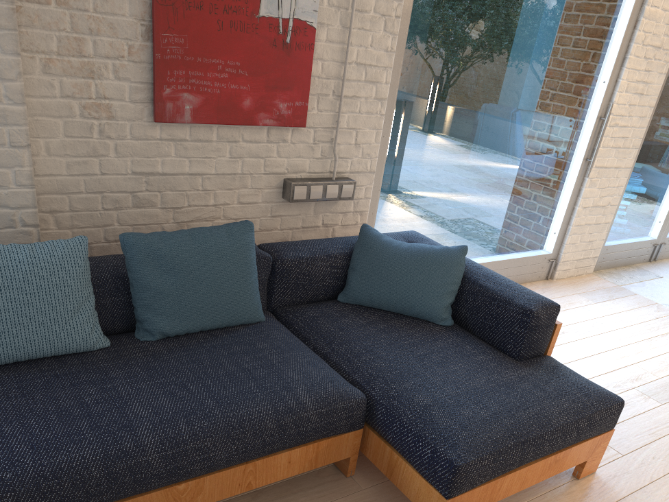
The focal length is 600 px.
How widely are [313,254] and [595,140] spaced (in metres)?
2.72

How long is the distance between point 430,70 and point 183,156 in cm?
153

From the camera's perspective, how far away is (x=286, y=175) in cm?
311

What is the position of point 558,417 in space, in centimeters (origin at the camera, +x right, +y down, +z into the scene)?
(86, 63, 221)

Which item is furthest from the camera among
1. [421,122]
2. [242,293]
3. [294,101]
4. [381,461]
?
[421,122]

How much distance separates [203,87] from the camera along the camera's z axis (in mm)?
2697

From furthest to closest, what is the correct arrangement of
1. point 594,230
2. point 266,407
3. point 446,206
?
point 594,230 → point 446,206 → point 266,407

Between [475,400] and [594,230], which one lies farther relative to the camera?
[594,230]

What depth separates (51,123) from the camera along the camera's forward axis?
2432mm

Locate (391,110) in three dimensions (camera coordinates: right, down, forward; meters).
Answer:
(0.30, -0.74, 3.39)

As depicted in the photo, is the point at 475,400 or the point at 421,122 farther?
the point at 421,122

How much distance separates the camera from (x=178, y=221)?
9.38 ft

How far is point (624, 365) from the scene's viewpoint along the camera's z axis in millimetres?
3585

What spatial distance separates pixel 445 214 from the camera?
4.02m

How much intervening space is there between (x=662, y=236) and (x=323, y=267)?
4.21 metres

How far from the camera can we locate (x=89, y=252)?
8.75 ft

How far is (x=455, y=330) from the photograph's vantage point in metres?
2.73

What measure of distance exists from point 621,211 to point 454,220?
6.57 ft

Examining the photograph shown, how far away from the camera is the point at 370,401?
2.20 metres

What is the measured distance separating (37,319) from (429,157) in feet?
8.16

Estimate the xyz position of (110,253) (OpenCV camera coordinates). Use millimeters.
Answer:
(-1007, 13, 2724)

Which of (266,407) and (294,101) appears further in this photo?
(294,101)

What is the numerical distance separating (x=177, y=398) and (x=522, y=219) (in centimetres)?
328
